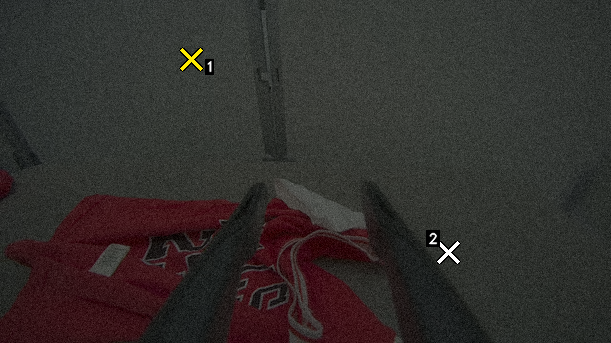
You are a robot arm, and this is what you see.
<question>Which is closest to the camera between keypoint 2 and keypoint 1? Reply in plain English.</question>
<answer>From the camera's viewpoint, the closer of keypoint 2 and keypoint 1 is keypoint 2.</answer>
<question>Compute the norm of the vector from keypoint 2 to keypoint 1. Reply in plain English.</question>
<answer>The straight-line distance between keypoint 2 and keypoint 1 is 74.0 cm.</answer>
